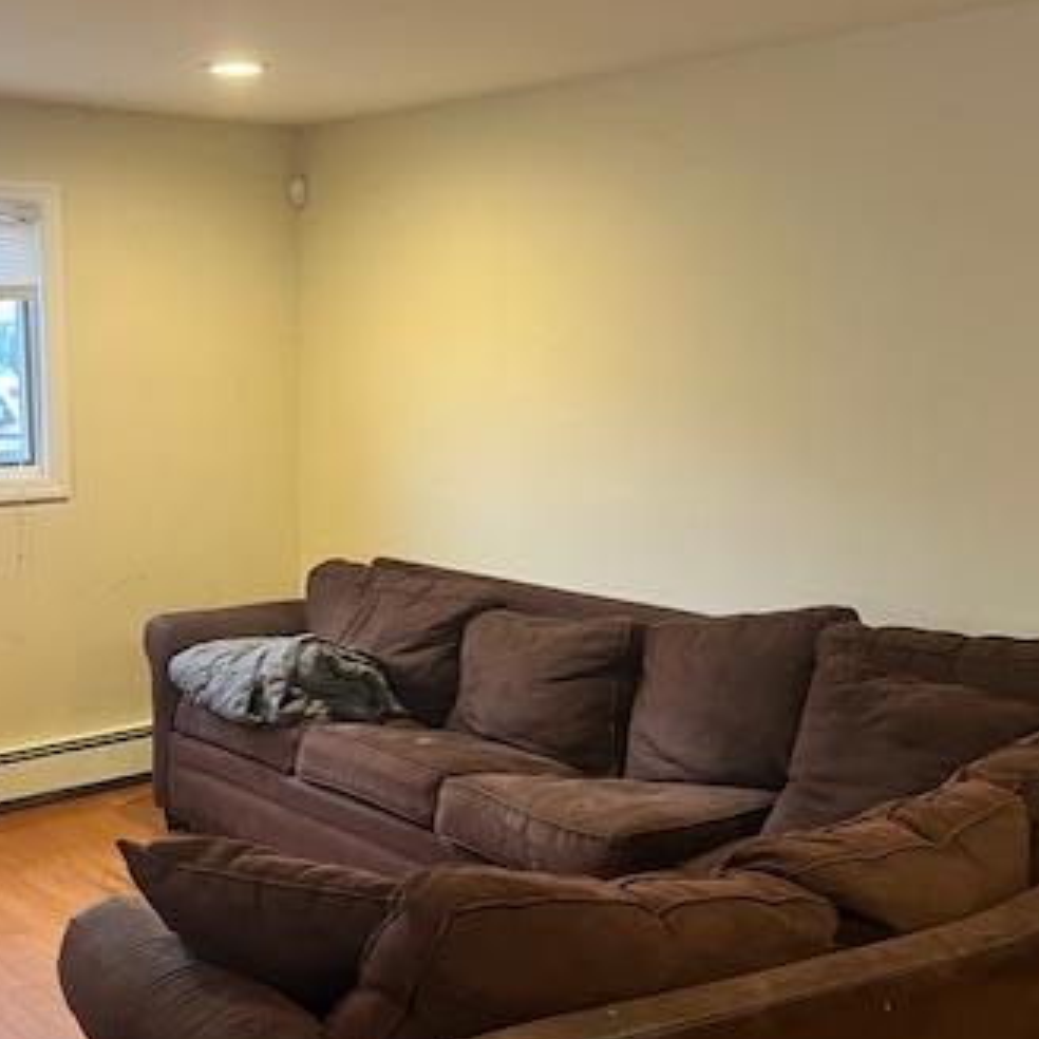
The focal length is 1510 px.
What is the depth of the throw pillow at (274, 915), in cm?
203.7
